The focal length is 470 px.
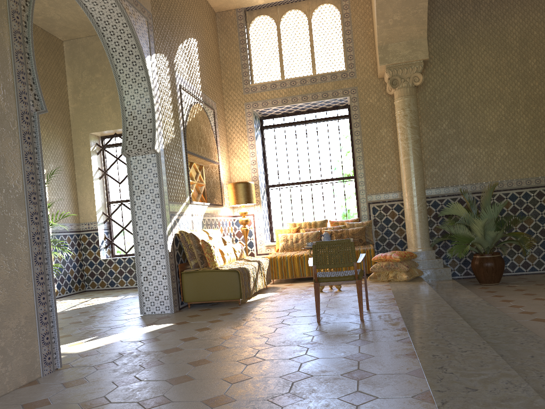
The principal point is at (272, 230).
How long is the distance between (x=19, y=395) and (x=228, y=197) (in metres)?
9.23

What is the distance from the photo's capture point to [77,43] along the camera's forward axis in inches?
584

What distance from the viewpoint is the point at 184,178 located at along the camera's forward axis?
10313 millimetres

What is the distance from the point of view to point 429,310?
7.19m

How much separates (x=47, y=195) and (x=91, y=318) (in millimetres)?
5801

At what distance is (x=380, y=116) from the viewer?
43.1 ft

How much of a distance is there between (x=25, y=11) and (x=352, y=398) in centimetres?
572

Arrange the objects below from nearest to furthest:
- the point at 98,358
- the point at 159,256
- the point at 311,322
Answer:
the point at 98,358, the point at 311,322, the point at 159,256

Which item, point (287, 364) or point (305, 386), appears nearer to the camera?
point (305, 386)

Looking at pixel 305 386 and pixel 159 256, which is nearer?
pixel 305 386

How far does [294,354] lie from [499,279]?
7851 millimetres

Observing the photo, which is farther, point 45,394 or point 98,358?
point 98,358

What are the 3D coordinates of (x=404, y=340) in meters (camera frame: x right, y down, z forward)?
(1.56, 1.30, 5.57)

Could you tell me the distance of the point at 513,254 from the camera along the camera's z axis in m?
12.5

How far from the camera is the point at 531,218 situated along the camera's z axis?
40.8 feet

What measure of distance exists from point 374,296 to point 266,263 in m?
3.42

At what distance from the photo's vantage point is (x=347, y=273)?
24.4 ft

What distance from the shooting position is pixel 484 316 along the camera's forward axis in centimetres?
730

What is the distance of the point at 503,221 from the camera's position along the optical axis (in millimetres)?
11464

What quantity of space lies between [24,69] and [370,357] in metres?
5.16

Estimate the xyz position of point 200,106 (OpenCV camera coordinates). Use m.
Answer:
(-1.80, -3.13, 11.84)

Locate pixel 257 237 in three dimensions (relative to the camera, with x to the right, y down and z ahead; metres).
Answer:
(-0.45, 0.20, 13.87)

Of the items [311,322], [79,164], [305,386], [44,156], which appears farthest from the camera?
[79,164]
